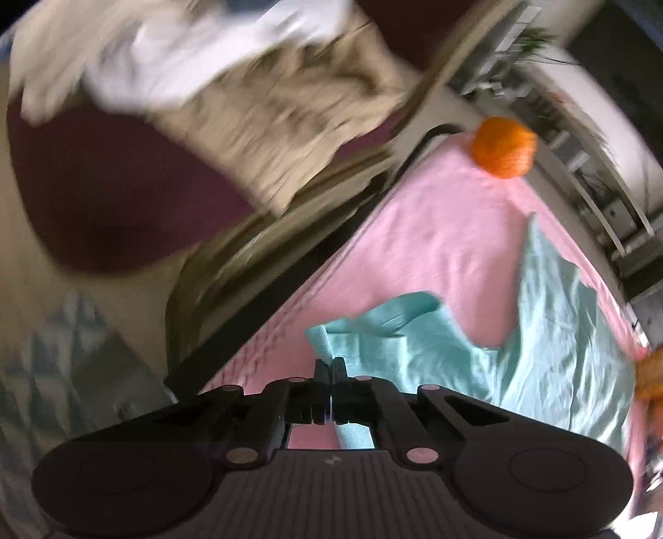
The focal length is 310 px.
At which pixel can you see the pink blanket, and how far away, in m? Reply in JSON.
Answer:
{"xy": [439, 232], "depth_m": 0.280}

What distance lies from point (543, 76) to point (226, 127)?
7.311 feet

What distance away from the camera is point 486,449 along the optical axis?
5.8 centimetres

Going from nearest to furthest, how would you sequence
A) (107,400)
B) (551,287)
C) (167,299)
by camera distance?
(107,400), (167,299), (551,287)

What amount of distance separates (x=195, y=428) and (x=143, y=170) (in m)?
0.141

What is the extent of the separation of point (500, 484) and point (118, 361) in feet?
0.623

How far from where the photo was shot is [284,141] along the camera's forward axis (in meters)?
0.173

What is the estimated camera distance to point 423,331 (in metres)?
0.204

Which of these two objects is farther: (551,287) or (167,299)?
(551,287)

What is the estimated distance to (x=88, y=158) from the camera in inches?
4.71

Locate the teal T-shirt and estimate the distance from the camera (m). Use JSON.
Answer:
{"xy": [551, 344], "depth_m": 0.272}

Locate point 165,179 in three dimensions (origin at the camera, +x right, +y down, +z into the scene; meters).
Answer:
(-0.092, -0.062, 0.142)

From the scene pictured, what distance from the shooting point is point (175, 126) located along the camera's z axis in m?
0.143

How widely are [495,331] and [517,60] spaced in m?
2.127

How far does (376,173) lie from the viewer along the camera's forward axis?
0.273 meters

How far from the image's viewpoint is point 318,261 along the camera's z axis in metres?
0.222

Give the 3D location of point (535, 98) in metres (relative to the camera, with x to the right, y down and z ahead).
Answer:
(1.318, -1.282, 1.402)

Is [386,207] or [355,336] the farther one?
[386,207]

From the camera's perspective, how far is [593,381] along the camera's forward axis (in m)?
0.280
